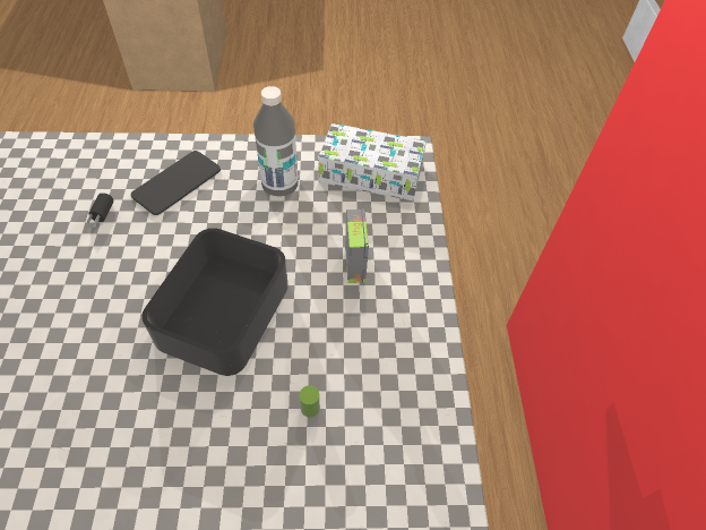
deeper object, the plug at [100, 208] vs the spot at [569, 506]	spot at [569, 506]
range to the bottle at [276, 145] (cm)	92.2
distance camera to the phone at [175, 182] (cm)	101.7
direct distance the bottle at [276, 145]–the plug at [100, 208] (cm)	31.5
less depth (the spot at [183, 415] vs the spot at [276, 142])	spot at [183, 415]
